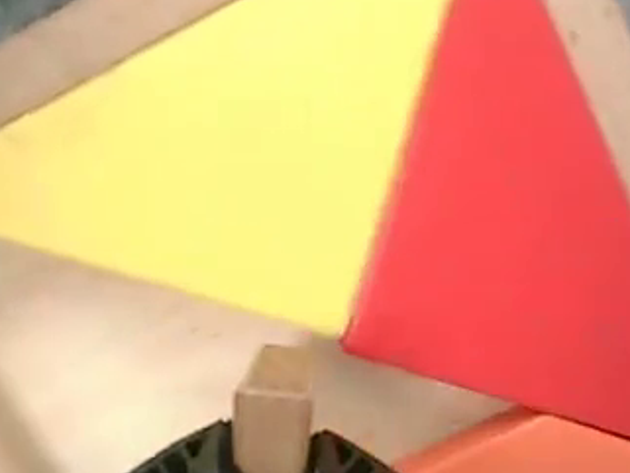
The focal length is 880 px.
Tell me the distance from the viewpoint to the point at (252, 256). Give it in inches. 5.1
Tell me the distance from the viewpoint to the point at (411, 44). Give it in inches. 5.0
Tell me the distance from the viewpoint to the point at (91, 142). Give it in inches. 5.0
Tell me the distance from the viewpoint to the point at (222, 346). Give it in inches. 5.4
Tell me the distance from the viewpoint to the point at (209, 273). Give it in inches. 5.1
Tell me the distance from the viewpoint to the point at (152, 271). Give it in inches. 5.1
